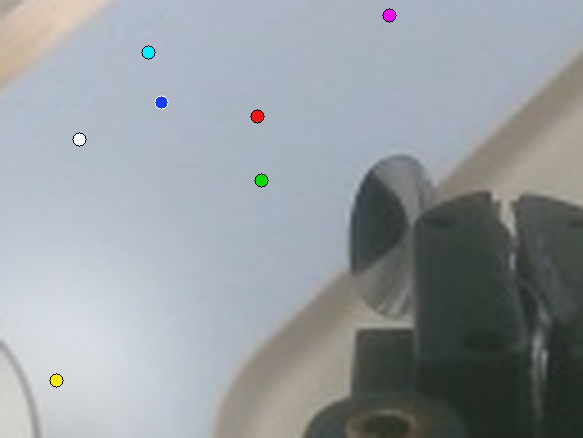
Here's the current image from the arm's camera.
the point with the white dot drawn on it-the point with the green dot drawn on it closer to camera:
the point with the green dot drawn on it
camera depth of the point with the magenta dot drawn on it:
36 cm
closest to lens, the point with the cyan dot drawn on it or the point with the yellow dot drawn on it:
the point with the yellow dot drawn on it
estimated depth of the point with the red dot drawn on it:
35 cm
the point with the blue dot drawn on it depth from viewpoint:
38 cm
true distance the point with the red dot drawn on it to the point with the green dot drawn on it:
3 cm
